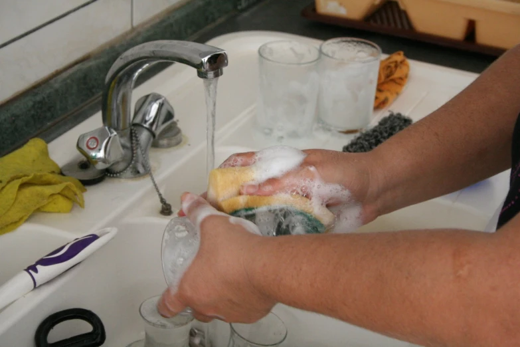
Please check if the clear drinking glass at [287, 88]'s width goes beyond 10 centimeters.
No.

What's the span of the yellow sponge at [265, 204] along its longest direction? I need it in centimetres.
10.1 centimeters.

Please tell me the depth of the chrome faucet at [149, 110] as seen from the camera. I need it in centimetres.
87.9 centimeters.

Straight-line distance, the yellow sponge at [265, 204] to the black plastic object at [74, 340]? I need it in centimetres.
17.8 centimeters.

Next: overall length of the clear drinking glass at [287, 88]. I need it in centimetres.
9.7 centimeters.

